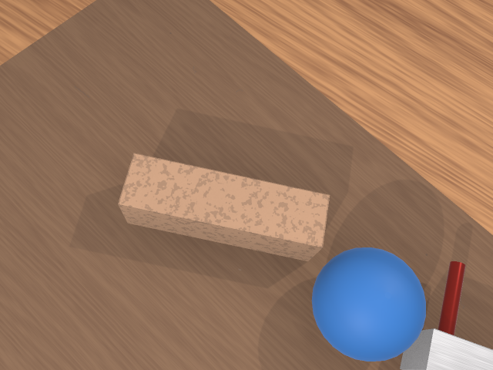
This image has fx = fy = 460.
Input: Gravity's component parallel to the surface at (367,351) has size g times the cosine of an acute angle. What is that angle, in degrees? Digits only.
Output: 27
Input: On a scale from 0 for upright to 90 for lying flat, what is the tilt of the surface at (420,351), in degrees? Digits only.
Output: 0
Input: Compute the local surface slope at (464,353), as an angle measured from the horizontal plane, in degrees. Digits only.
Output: 0
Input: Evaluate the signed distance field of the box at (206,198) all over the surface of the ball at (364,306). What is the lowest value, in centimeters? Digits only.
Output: 0.8
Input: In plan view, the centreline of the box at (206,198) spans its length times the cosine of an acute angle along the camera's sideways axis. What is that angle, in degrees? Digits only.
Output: 11
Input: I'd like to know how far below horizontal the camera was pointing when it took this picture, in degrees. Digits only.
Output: 69
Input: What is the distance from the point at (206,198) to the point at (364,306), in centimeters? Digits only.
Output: 9.6
